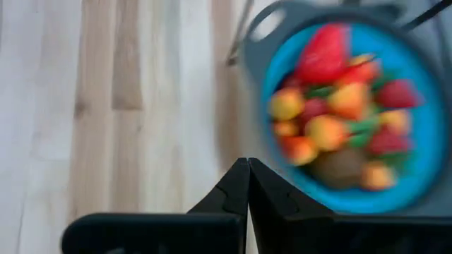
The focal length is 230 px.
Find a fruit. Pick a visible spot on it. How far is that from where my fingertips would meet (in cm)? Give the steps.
Where the fingertips would meet: at (248, 167), depth ~ 10.9 cm
Fruit: at (286, 101), depth ~ 22.1 cm
Forward = object depth - fingertip depth = 22.1 - 10.9 = 11.2 cm
Right of the fingertips ~ 4.7 cm
Down from the fingertips ~ -4.4 cm
Distance = sqrt(forward**2 + right**2 + down**2) = sqrt(11.2**2 + 4.7**2 + (-4.4)**2) = 12.9 cm
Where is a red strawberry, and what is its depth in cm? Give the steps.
Position in the image: (323, 57)
Edge pixels: (316, 83), (337, 23)
Apparent span = sqrt((337 - 316)**2 + (83 - 23)**2) = 64 px
Actual span ~ 5.7 cm
Distance = focal length * actual span / apparent span = 230 * 5.7 / 64 = 20.5 cm
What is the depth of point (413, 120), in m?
0.23
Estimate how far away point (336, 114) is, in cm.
21.1
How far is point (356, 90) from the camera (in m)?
0.20
